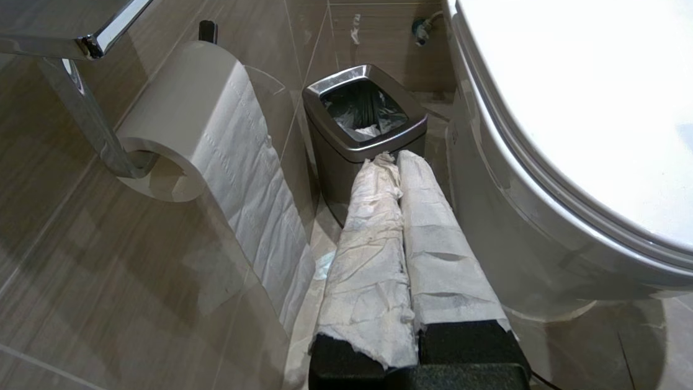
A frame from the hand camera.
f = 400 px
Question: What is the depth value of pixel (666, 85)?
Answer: 18.5 inches, roughly.

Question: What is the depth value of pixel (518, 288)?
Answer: 28.3 inches, roughly.

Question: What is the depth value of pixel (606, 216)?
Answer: 14.9 inches, roughly.

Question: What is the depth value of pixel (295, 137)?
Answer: 30.6 inches, roughly.

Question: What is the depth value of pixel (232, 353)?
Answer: 20.6 inches, roughly.

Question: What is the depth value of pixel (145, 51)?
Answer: 13.2 inches, roughly.

